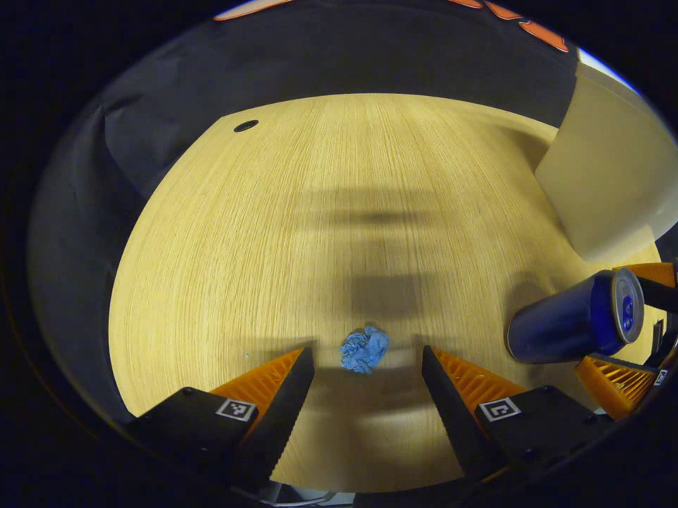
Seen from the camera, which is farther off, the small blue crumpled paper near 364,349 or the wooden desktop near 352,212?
the wooden desktop
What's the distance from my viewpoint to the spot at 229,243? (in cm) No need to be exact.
approx. 23 cm
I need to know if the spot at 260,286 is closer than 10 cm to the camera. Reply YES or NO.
NO
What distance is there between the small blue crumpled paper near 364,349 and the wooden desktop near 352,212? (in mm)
approx. 149 mm
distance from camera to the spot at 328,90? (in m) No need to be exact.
approx. 0.40 m
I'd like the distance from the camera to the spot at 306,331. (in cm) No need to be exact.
approx. 17 cm
